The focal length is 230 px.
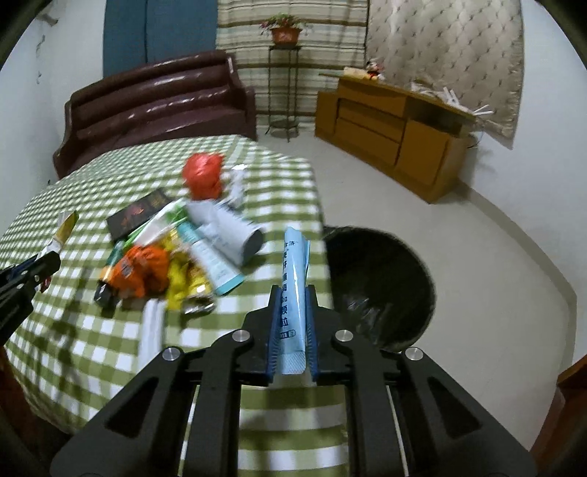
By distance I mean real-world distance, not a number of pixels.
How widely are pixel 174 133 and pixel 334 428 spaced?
1.929 m

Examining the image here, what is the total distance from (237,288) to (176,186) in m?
0.204

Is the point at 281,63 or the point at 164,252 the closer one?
the point at 164,252

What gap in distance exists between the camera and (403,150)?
1331 mm

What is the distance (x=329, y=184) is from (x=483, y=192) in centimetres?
126.1

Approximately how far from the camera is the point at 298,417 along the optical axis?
0.098m

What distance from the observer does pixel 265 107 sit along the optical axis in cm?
202.6

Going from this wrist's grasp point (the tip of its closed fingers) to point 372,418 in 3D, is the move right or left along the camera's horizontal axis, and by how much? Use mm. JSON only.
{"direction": "right", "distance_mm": 19}

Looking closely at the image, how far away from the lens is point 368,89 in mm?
1314

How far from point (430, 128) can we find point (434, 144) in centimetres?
9.7

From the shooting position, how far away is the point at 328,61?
5.788 ft

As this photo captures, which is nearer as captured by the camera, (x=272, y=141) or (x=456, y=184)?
(x=456, y=184)

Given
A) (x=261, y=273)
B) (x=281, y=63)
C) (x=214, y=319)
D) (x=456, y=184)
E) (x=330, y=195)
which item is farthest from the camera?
(x=281, y=63)

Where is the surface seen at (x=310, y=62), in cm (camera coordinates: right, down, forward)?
(16.2, -174.7, 177.4)

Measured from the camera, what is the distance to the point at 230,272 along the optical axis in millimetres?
176

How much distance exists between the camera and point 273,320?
9.0 centimetres

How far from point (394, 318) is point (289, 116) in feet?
7.330

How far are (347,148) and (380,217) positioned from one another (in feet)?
2.908

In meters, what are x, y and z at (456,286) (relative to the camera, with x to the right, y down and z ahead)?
(0.774, 0.238, 0.856)

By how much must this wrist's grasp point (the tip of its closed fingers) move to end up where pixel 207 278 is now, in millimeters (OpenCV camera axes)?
(-69, -3, 38)

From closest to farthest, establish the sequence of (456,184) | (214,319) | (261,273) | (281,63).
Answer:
(214,319), (261,273), (456,184), (281,63)

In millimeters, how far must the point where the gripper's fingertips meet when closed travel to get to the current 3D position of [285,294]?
20

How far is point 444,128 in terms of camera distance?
1.162 m

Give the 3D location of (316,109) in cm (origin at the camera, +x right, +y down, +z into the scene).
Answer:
(21.3, -121.4, 190.8)

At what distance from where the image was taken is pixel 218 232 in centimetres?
19.0

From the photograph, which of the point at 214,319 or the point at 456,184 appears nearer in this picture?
the point at 214,319

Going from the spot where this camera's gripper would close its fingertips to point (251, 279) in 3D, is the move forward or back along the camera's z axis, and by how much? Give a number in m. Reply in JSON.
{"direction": "forward", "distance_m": 0.046}
